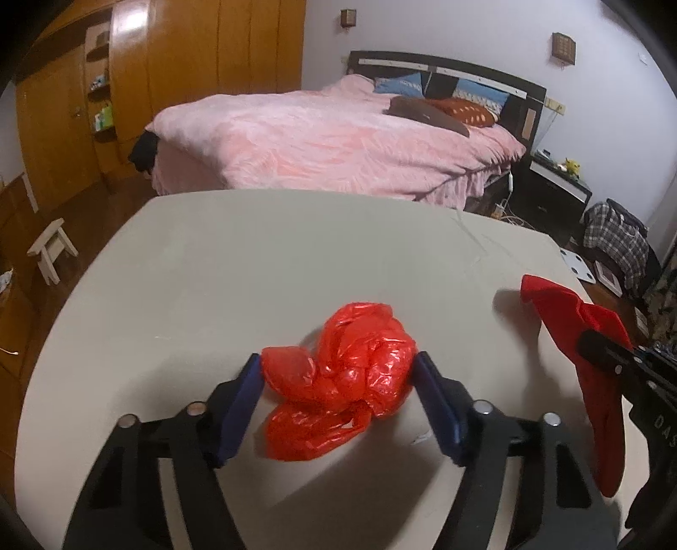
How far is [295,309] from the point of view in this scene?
6.62 inches

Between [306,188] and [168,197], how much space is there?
20.7cm

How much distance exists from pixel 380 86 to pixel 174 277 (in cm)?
225.7

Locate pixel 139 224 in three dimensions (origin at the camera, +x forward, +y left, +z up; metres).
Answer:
(0.237, 0.238, 0.077)

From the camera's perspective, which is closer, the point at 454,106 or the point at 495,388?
the point at 495,388

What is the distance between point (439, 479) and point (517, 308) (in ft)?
0.51

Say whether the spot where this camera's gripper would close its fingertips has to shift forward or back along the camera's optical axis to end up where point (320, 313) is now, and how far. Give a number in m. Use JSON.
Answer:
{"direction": "forward", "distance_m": 0.037}

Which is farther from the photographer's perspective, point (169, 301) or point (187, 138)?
point (187, 138)

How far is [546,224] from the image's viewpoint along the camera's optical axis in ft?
4.34

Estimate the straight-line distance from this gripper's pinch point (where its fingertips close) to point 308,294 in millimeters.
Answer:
60

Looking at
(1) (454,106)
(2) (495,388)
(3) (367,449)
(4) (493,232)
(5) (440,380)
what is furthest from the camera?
(1) (454,106)

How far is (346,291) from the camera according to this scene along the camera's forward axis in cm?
18.3

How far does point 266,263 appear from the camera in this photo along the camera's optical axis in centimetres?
19.7

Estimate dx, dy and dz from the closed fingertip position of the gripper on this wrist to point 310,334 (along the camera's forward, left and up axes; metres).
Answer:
(0.026, 0.017, 0.007)

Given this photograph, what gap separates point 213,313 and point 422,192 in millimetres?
547

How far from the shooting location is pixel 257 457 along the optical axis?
10.2 cm

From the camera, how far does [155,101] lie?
1.55 metres

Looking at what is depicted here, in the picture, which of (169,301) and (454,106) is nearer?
(169,301)

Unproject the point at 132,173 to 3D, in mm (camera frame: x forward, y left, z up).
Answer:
(1806, 2078, 1158)

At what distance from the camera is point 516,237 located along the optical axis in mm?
269

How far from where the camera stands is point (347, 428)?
9.6 cm

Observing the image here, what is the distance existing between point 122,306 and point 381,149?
1.749 feet

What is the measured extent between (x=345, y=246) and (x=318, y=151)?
0.994ft

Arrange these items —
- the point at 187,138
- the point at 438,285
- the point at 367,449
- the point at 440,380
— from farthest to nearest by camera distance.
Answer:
the point at 187,138
the point at 438,285
the point at 367,449
the point at 440,380

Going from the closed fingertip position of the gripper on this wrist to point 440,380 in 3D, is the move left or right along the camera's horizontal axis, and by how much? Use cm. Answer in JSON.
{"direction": "right", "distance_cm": 3.8}

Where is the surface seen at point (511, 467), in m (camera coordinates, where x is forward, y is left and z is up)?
(0.096, -0.098, -0.102)

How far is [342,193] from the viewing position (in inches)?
11.36
